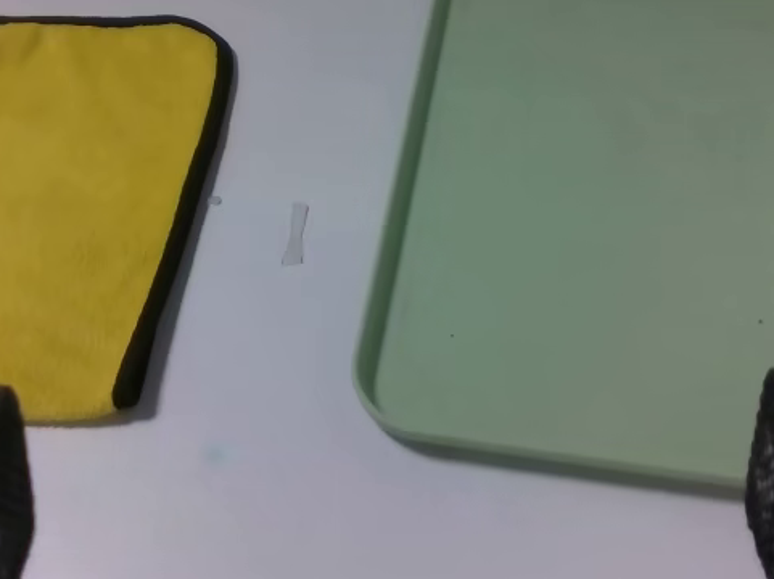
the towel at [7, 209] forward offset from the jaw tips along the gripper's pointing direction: 0.375 metres.
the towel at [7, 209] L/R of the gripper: Left.
